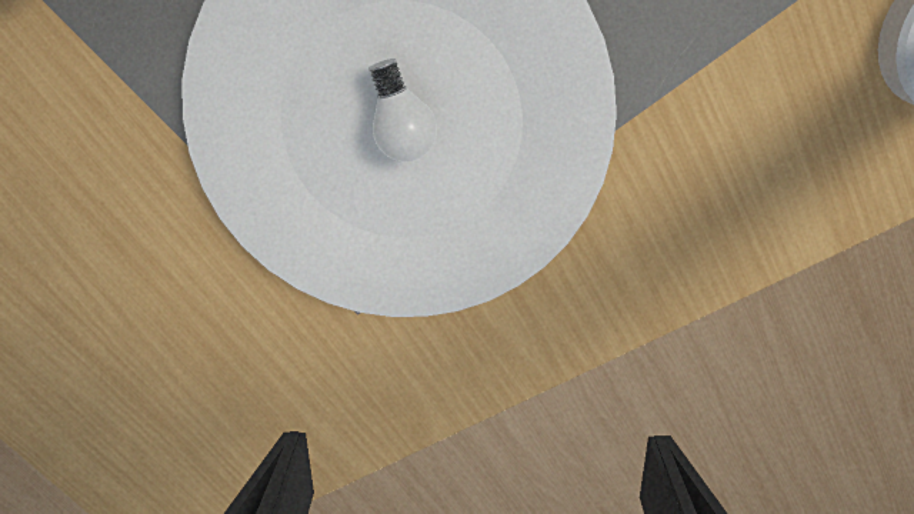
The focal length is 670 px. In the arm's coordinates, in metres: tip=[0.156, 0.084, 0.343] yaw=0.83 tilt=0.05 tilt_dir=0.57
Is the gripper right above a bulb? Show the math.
Bulb: pixel (400, 116)
Going straight down, the gripper lands at: (454, 104)
Gap right in the picture ≈ -0.030 m
Gap up in the picture ≈ 0.001 m
Picture right, in the arm's axes = (cos(yaw), sin(yaw)) = (cos(0.83), sin(0.83)) = (0.675, 0.738)
Picture up, in the arm's axes = (-sin(yaw), cos(yaw)) = (-0.738, 0.675)
Move = gap right · picture right + gap up · picture up = -0.030 · (0.675, 0.738) + 0.001 · (-0.738, 0.675) = (-0.021, -0.021) m
New position = tip + move = (0.156, 0.084) + (-0.021, -0.021) = (0.135, 0.063) m
Distance to move = √((-0.021)² + (-0.021)²) = 0.030 m
Lined up (within 0.02 m)? 0.030 ≥ 0.02, so no
